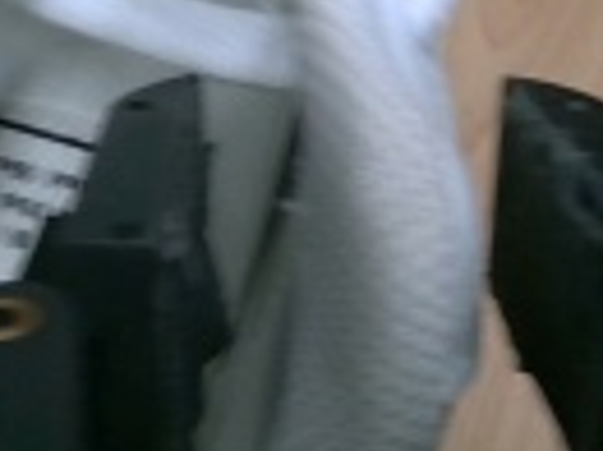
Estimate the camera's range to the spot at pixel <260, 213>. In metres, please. 0.103 m
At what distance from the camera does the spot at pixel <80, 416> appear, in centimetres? 6.3 cm
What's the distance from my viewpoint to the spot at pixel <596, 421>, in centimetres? 8.2 cm
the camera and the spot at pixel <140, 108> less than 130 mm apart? yes
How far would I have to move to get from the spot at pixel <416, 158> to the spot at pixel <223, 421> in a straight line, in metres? 0.031 m
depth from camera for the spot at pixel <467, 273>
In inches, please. 3.5 in
